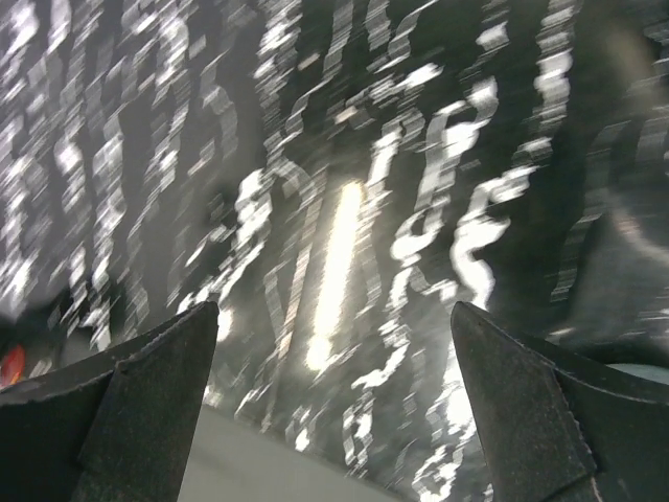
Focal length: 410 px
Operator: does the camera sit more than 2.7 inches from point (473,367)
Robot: Yes.
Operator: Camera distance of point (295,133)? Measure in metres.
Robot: 0.302
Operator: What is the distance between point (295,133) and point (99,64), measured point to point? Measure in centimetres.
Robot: 21.6
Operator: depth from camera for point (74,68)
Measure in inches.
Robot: 15.1
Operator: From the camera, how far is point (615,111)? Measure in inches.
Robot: 8.9
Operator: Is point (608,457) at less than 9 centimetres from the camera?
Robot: Yes.
